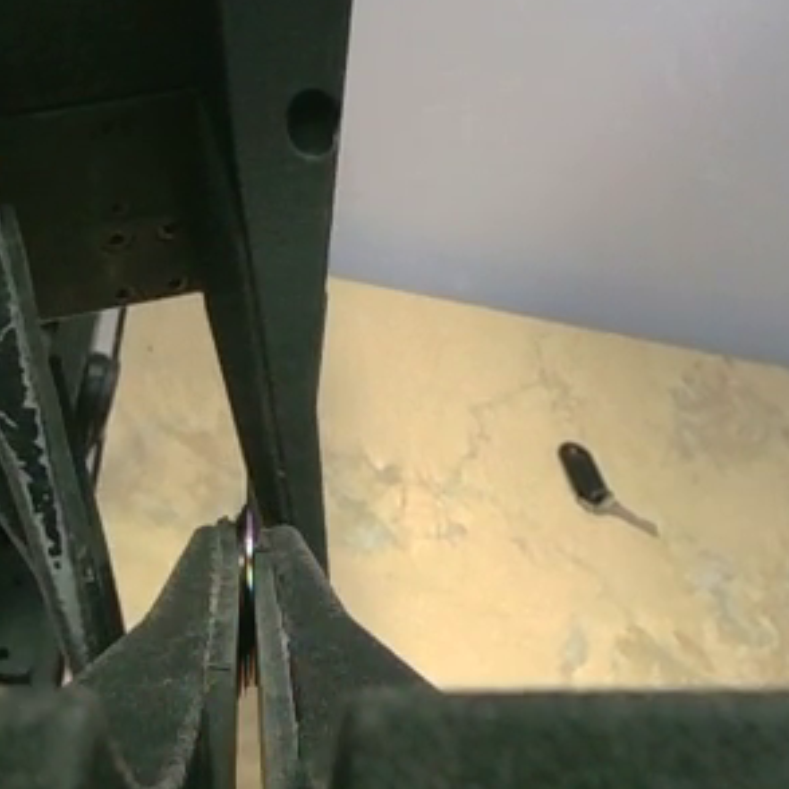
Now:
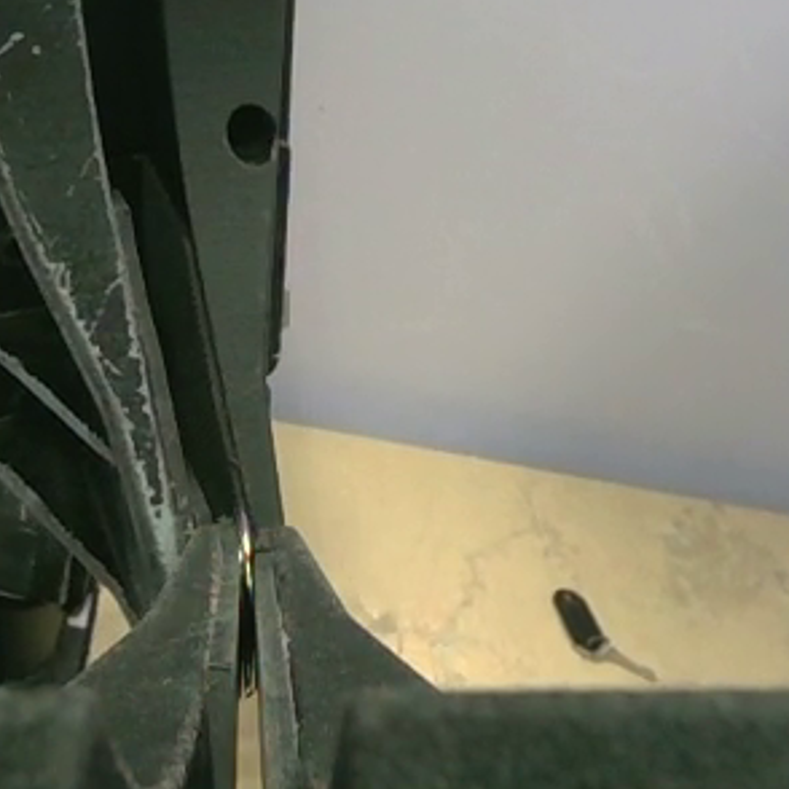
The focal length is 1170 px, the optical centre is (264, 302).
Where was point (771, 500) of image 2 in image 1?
[782, 355]
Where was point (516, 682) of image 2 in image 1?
[518, 534]
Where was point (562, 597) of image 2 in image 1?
[567, 450]
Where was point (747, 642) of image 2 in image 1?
[750, 497]
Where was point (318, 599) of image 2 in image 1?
on the gripper
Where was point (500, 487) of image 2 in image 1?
[509, 338]
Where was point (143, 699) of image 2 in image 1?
on the gripper
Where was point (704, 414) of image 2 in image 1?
[720, 268]
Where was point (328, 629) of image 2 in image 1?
on the gripper
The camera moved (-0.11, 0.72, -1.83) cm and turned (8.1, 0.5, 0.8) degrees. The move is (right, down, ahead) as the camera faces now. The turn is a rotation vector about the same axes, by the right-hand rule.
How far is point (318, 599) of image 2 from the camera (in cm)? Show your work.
Same point in image 1: it moves with the camera, so can't triangulate
Depth: about 11.2 cm
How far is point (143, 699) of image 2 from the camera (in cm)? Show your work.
Same point in image 1: it moves with the camera, so can't triangulate
Depth: about 8.7 cm
